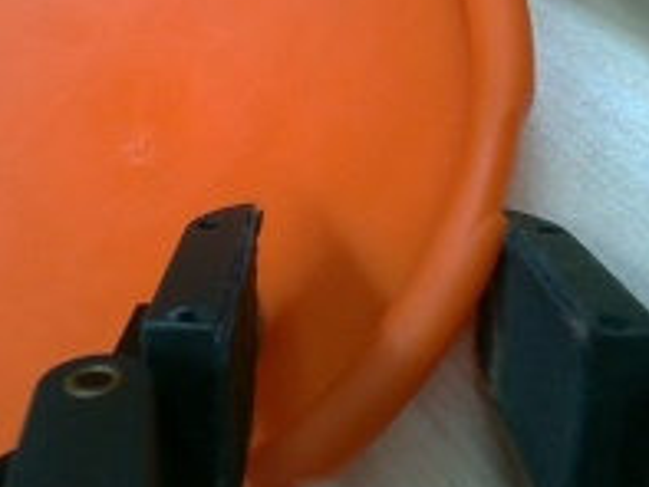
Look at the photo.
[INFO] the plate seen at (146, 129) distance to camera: 13.1 centimetres.
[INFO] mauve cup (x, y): Not in the image.
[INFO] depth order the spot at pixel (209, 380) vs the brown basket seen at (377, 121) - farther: Not in view.
